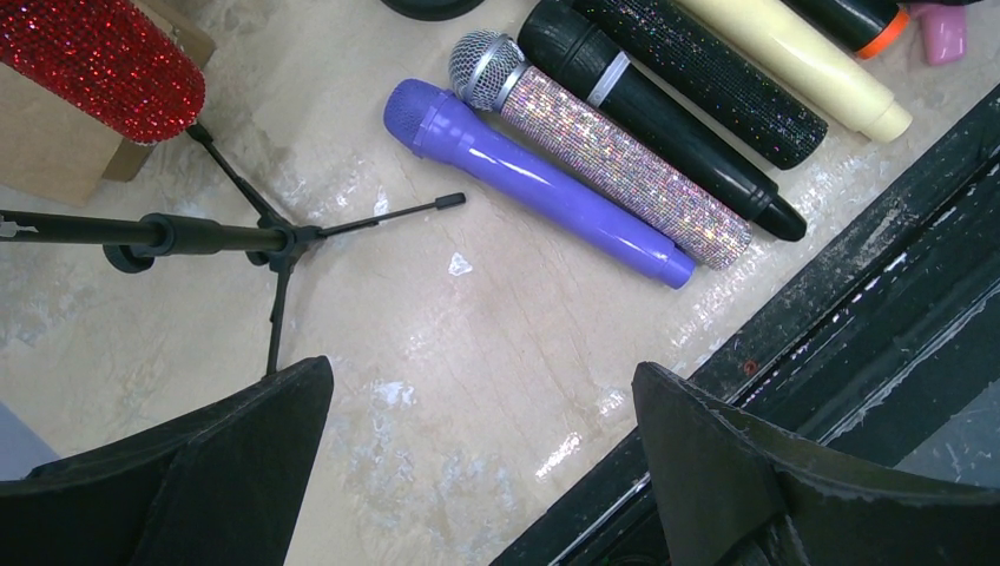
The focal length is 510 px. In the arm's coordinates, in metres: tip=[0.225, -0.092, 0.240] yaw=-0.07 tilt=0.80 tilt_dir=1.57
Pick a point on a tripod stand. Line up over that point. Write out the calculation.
Tripod stand: at (164, 235)
Going straight down, the gripper lands at: (517, 306)
Error right in the image ≈ -0.152 m
Error up in the image ≈ 0.043 m
Image right, in the arm's axes = (cos(yaw), sin(yaw)) = (cos(-0.07), sin(-0.07)) = (0.998, -0.070)
Image up, in the arm's axes = (-sin(yaw), cos(yaw)) = (0.070, 0.998)
Move = error right × image right + error up × image up = -0.152 × (0.998, -0.070) + 0.043 × (0.070, 0.998) = (-0.149, 0.054) m
Goal = tip + move = (0.225, -0.092) + (-0.149, 0.054) = (0.076, -0.038) m
Distance to move = √((-0.149)² + 0.054²) = 0.158 m
Lined up before the move (within 0.02 m)? 0.158 ≥ 0.02, so no
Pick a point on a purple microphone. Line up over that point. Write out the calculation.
Purple microphone: at (432, 123)
Going straight down, the gripper lands at: (517, 306)
Error right in the image ≈ -0.054 m
Error up in the image ≈ 0.122 m
Image right, in the arm's axes = (cos(yaw), sin(yaw)) = (cos(-0.07), sin(-0.07)) = (0.998, -0.070)
Image up, in the arm's axes = (-sin(yaw), cos(yaw)) = (0.070, 0.998)
Move = error right × image right + error up × image up = -0.054 × (0.998, -0.070) + 0.122 × (0.070, 0.998) = (-0.045, 0.126) m
Goal = tip + move = (0.225, -0.092) + (-0.045, 0.126) = (0.180, 0.034) m
Distance to move = √((-0.045)² + 0.126²) = 0.134 m
Lined up before the move (within 0.02 m)? 0.134 ≥ 0.02, so no
